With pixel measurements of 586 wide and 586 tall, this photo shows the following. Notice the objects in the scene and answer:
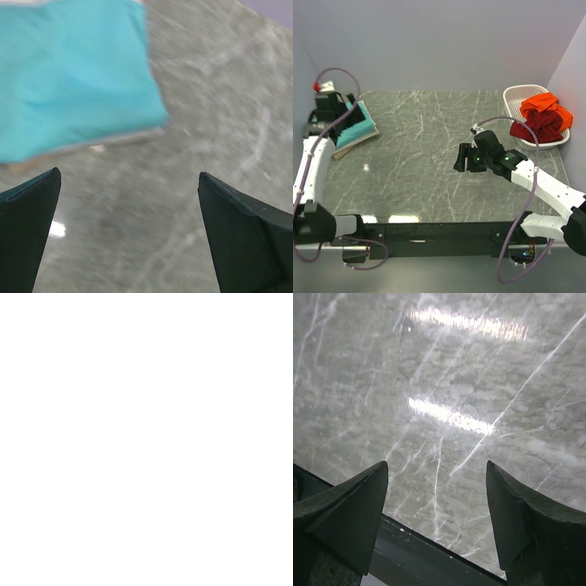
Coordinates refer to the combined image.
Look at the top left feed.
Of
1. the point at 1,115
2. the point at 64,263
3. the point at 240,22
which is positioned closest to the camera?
the point at 1,115

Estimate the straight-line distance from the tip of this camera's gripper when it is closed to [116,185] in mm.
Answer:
234

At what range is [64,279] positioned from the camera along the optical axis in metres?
0.348

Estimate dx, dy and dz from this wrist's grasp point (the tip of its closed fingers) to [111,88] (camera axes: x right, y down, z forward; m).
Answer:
(-0.033, -0.092, 0.149)

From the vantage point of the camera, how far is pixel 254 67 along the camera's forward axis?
1.487ft

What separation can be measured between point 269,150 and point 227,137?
92 millimetres

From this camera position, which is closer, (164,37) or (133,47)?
(133,47)

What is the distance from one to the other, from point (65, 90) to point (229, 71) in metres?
0.300

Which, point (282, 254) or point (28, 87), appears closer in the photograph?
point (282, 254)

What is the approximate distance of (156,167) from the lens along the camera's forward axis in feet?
1.293

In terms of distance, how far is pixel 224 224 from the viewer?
105 mm

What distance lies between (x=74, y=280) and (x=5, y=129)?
0.795 ft

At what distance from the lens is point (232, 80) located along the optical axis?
0.440 m

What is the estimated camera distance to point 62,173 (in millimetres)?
356

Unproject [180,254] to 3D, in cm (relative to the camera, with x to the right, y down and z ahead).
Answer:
(5.7, 17.9, 39.7)

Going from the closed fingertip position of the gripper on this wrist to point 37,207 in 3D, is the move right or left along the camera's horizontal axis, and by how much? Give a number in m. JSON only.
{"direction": "left", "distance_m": 0.042}

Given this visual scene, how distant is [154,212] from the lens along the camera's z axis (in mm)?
389

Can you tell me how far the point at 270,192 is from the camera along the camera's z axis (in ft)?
1.472

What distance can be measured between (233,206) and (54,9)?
1.070 ft

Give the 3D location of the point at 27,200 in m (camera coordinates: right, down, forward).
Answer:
(-0.053, 0.024, 0.104)

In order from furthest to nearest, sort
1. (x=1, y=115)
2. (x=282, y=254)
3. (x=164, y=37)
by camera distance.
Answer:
(x=164, y=37) > (x=1, y=115) > (x=282, y=254)

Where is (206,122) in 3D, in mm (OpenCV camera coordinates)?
(105, -42, 422)

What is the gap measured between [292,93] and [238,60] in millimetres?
131

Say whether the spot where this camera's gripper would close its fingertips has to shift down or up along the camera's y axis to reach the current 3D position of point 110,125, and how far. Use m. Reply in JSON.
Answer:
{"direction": "up", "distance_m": 0.044}

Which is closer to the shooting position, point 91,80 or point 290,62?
point 91,80

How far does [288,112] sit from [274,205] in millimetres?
182

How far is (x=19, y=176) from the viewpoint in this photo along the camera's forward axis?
340 millimetres
